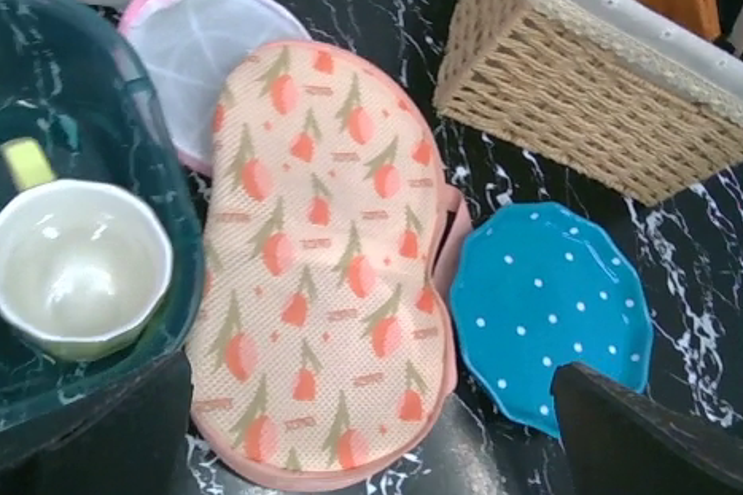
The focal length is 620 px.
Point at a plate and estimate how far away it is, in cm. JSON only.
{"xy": [546, 296], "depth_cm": 52.4}
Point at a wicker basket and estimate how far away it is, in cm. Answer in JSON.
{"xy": [564, 69], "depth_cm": 46.9}
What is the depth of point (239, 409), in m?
0.371
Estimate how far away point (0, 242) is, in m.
0.283
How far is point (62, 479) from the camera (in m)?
0.086
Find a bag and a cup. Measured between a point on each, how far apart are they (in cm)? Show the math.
Bag: pixel (323, 349), depth ≈ 41.3 cm
Cup: pixel (75, 253), depth ≈ 36.1 cm
Gap in the image plane ≈ 15.3 cm
Depth gap = 41.3 − 36.1 = 5.2 cm
Straight-line distance = √(gap in the image plane² + depth gap²) = √(15.3² + 5.2²) = 16.2 cm
